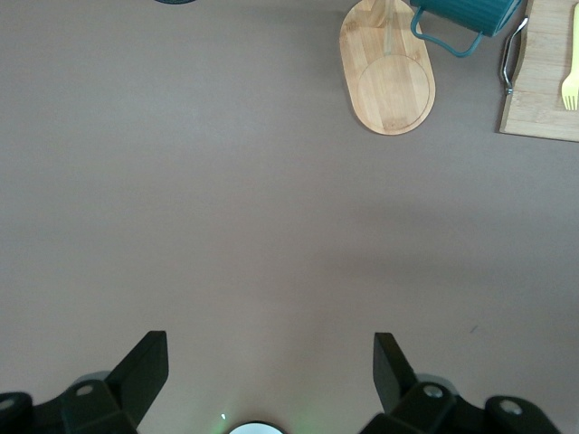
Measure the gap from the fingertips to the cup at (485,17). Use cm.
roughly 38 centimeters

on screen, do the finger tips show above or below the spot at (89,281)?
below

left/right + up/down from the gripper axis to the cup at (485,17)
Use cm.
right: 20 centimeters, up: 25 centimeters

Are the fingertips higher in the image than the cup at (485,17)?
no

